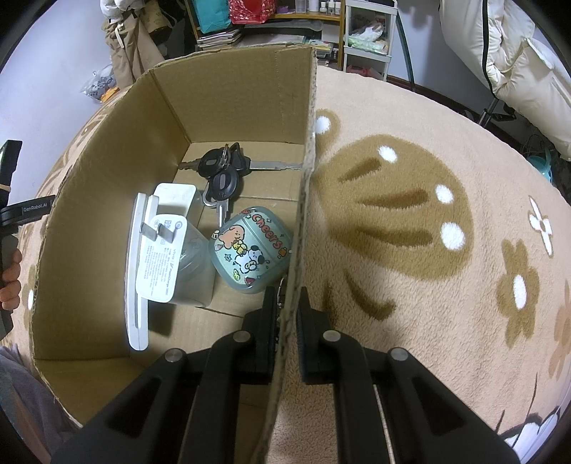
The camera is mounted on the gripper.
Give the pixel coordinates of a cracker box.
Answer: no cracker box visible
What's the range from the camera to the box near x=228, y=107? (Unit: cm) Number only.
Answer: 17
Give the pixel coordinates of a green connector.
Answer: not in frame
What distance is the surface at x=133, y=242 from the camera at? (Unit: cm) Number only.
Answer: 11
